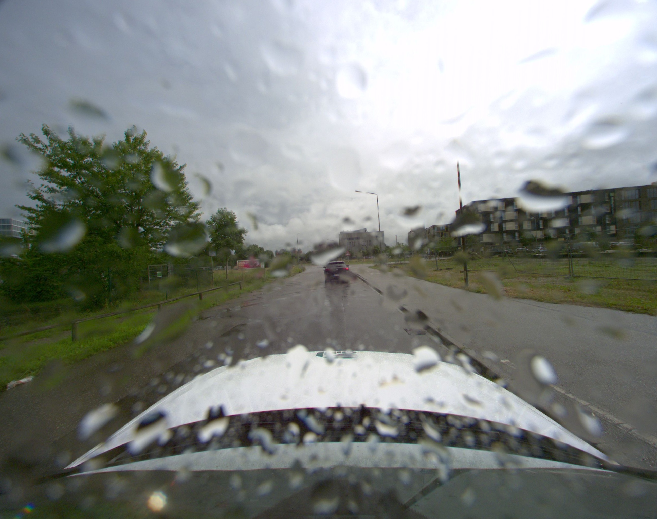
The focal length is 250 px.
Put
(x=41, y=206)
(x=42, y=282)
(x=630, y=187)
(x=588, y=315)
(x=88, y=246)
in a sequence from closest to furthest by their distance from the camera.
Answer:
(x=588, y=315) → (x=88, y=246) → (x=41, y=206) → (x=42, y=282) → (x=630, y=187)

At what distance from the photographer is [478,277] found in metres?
13.8

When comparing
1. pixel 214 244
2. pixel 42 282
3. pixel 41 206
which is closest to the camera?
pixel 41 206

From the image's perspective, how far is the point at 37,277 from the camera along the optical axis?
1533 cm

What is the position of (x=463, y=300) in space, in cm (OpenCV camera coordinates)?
(401, 129, 756)

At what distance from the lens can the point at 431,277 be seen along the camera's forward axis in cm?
1468

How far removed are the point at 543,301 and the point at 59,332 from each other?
13050 mm

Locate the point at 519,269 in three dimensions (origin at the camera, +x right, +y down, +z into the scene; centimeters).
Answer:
(1265, 74, 1672)

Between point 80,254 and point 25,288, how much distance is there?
10.1 metres

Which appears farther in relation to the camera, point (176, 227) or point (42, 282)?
point (42, 282)

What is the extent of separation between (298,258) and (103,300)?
150 feet

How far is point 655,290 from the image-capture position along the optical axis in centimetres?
694

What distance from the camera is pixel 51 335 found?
6.58 meters

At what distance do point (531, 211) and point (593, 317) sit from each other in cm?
8497

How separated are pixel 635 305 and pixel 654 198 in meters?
101

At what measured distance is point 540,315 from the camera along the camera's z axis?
5395 mm

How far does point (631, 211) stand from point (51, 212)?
109m

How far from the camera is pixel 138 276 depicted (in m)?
10.6

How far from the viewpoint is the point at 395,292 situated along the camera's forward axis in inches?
400

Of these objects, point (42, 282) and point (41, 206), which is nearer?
point (41, 206)

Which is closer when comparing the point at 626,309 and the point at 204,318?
the point at 626,309

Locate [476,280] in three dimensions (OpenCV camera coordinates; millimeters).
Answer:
(6855, 1081, 11783)

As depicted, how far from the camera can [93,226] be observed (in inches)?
469
